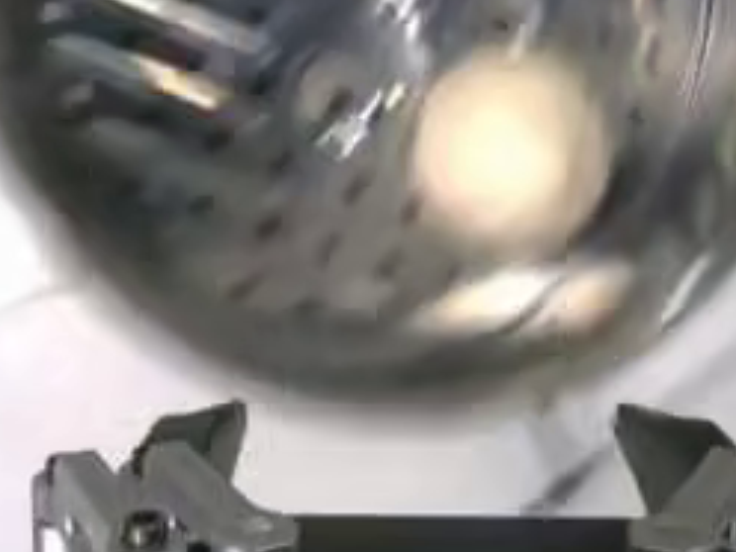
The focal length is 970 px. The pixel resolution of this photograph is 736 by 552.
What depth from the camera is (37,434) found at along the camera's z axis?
49.3 centimetres

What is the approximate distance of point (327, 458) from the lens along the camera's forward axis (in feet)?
1.770

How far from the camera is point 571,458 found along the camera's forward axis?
1.917 ft

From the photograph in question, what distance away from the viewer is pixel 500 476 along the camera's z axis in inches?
22.54

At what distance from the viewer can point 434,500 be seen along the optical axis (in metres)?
0.562

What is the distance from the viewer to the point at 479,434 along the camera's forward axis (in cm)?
56.5
